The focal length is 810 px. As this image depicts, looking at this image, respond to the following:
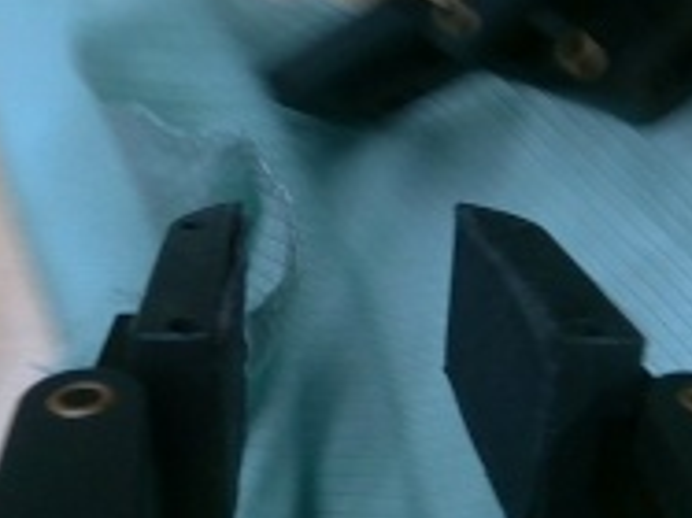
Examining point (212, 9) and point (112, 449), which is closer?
point (112, 449)

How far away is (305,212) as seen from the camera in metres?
0.153

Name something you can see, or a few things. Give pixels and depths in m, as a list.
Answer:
- cloth [371, 394]: 0.147 m

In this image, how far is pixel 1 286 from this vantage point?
164 mm

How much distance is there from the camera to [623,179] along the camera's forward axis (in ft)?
0.523

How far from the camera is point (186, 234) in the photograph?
0.097 metres

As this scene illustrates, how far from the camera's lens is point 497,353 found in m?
0.089

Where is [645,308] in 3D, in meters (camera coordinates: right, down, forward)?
(0.054, 0.009, 0.153)

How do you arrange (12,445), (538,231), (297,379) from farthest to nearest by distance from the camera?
(297,379) > (538,231) > (12,445)

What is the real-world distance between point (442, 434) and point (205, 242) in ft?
0.222

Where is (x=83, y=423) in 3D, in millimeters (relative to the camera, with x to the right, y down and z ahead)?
(-22, 14, 67)

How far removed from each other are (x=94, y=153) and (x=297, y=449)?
2.75 inches

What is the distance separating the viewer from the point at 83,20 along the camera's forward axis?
16.0cm

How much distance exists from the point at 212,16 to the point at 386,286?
0.066 m

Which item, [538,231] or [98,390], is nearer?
[98,390]

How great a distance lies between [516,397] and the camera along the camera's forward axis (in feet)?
0.273

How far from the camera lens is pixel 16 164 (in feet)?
0.530

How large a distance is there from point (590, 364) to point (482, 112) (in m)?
0.098
